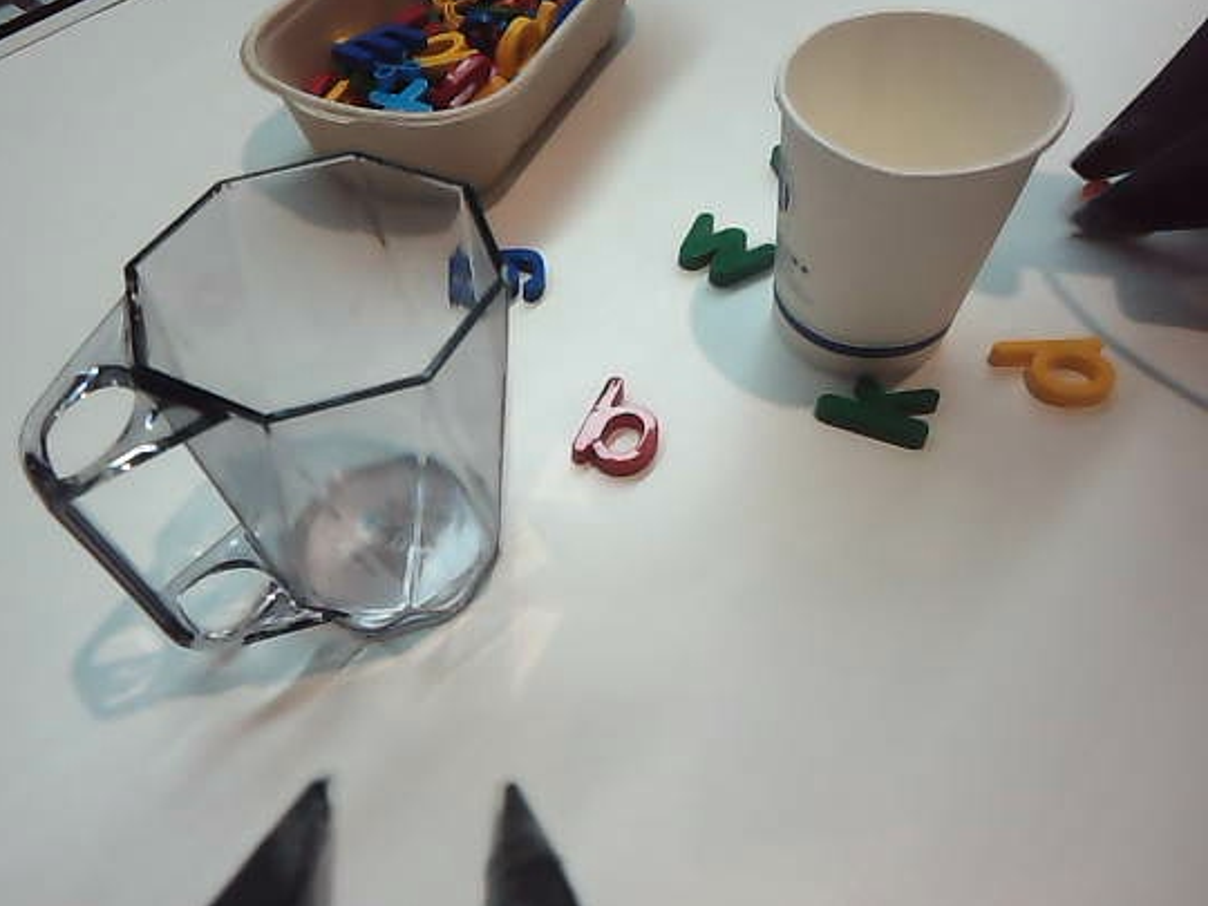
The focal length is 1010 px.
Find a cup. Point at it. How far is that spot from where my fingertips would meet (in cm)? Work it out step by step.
Where the fingertips would meet: at (411, 826), depth ≈ 9.5 cm
Cup: at (922, 115), depth ≈ 30.0 cm
Forward = object depth − fingertip depth = 30.0 − 9.5 = 20.5 cm
Right of the fingertips ≈ 13.0 cm
Down from the fingertips ≈ -12.7 cm
Straight-line distance = √(forward² + right² + down²) = √(20.5² + 13.0² + (-12.7)²) = 27.4 cm
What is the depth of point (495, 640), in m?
0.267
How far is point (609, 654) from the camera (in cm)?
26.2
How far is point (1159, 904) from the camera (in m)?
0.216
